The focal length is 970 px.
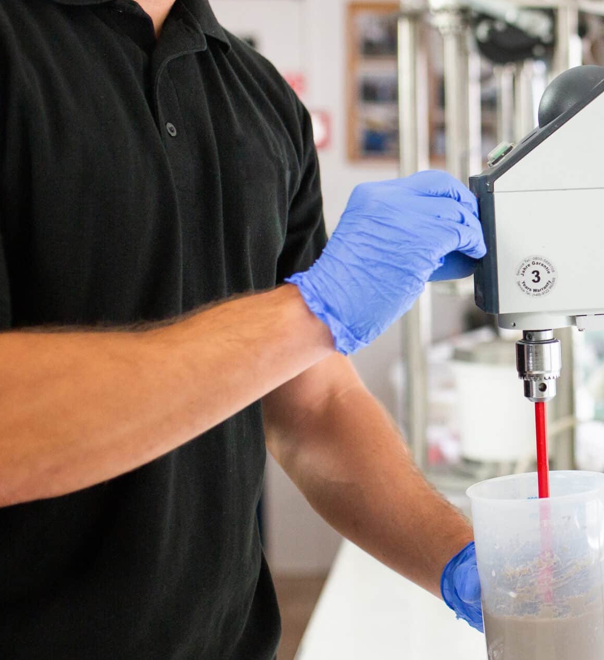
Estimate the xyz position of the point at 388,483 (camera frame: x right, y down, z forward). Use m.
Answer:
(0.10, 0.18, 1.15)

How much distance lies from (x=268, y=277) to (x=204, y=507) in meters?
0.27

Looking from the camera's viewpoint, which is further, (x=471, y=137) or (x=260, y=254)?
(x=471, y=137)

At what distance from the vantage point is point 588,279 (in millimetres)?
807

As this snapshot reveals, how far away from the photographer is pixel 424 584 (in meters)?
1.11

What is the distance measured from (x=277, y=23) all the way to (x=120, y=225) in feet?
12.9

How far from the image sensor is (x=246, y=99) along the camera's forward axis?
1133mm

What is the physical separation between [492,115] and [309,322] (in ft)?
13.3

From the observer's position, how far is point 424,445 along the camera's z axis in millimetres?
2630

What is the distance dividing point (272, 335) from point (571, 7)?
1.89m

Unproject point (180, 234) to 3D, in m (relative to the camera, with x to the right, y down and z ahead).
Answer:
(-0.12, -0.09, 0.95)

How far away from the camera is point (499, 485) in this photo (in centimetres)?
91

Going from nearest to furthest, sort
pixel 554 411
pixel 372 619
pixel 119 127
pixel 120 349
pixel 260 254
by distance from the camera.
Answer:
pixel 120 349
pixel 119 127
pixel 260 254
pixel 372 619
pixel 554 411

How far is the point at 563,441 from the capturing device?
2459 mm

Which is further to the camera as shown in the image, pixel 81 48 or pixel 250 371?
pixel 81 48

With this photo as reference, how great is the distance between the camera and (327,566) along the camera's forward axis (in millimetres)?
4651

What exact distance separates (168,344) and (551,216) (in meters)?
0.33

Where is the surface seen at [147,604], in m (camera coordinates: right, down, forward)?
(-0.15, 0.26, 0.92)

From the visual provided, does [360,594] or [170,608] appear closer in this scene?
[170,608]

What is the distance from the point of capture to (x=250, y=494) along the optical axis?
107 cm

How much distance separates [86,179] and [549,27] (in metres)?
1.75

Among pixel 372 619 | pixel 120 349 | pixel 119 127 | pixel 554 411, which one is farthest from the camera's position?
pixel 554 411

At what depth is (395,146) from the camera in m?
4.65
